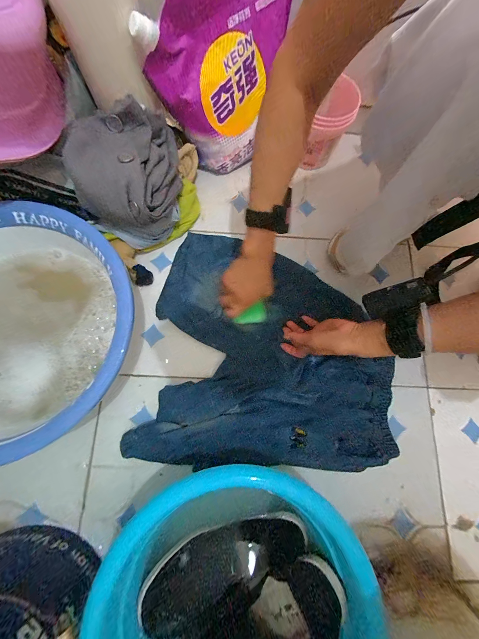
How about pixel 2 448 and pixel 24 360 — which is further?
pixel 24 360

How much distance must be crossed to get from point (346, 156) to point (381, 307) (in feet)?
1.480

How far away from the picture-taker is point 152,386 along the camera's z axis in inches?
16.87

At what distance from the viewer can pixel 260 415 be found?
0.412 m

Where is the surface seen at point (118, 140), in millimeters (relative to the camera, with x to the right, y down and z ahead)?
(-194, -286, 383)

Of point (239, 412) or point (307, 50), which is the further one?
point (239, 412)

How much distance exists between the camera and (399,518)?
15.88 inches

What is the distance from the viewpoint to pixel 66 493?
0.382 metres

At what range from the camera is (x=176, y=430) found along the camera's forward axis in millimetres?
385

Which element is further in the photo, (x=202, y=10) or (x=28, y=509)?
(x=28, y=509)

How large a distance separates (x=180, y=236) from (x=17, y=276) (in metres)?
0.288

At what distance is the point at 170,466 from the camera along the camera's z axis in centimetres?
40.1

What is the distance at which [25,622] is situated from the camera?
245mm

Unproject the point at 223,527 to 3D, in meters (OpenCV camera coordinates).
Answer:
(-0.024, 0.308, 0.354)

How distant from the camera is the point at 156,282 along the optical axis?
0.473 metres

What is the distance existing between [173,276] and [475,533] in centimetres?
70.2

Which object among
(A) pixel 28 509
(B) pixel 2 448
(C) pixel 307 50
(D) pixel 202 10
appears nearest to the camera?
(C) pixel 307 50

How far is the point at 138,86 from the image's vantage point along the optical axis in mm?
437

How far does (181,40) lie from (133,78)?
14.5 centimetres

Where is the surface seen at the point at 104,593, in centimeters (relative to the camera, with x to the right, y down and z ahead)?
(-15.7, 31.8, 27.8)

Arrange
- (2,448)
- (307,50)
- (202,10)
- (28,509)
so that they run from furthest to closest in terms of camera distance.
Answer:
1. (28,509)
2. (202,10)
3. (2,448)
4. (307,50)

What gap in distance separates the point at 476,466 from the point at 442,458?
0.059 meters

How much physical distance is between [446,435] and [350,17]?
2.293 feet
